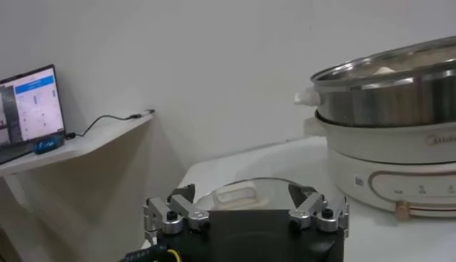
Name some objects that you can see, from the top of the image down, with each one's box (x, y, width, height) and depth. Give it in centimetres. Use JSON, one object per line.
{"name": "glass pot lid", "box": [311, 36, 145, 55], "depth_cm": 44.6}
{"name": "white electric cooker", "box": [295, 37, 161, 182], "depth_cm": 30.5}
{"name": "laptop", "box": [0, 65, 65, 99], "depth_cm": 79.5}
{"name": "white wall shelf", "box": [0, 115, 152, 62], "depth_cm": 59.8}
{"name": "glass pot lid", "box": [195, 177, 121, 33], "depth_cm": 52.7}

